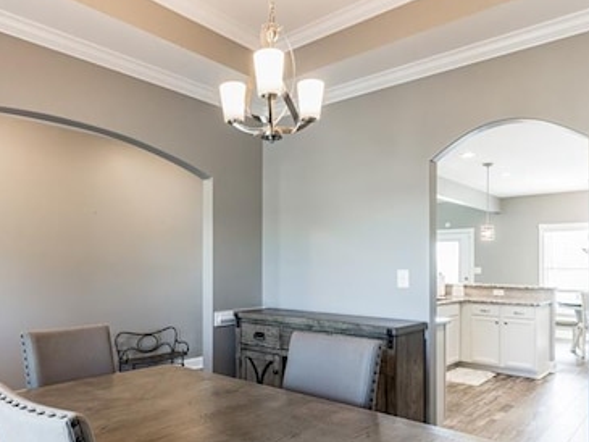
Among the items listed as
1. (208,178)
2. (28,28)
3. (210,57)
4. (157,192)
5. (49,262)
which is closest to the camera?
(28,28)

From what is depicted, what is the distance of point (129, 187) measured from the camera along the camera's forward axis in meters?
5.26

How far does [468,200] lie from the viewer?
874 cm

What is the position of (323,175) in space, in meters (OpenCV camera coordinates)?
(0.22, -0.36, 3.91)

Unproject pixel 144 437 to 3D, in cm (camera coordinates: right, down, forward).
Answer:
(-51, 74, 155)

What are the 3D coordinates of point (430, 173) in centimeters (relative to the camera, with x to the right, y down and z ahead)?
(91, -31, 339)

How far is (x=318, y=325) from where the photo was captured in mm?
3386

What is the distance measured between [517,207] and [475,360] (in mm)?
4854

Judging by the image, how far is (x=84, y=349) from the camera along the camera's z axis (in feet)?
8.25

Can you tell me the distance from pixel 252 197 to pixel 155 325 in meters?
2.26

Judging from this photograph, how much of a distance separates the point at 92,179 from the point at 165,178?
0.91 metres

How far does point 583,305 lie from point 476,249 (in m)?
3.09

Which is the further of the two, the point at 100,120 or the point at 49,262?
the point at 49,262

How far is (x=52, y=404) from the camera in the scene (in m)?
1.89

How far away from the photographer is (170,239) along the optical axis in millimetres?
5636

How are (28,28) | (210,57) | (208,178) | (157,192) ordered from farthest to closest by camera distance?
(157,192)
(208,178)
(210,57)
(28,28)

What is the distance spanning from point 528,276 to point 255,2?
8597 millimetres

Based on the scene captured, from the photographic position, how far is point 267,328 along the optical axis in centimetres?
357

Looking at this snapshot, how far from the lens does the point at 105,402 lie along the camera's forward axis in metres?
1.92

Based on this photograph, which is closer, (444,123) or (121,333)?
(444,123)

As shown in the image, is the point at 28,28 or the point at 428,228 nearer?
the point at 28,28

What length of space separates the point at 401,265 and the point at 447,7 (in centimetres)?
163

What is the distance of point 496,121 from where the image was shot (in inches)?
123
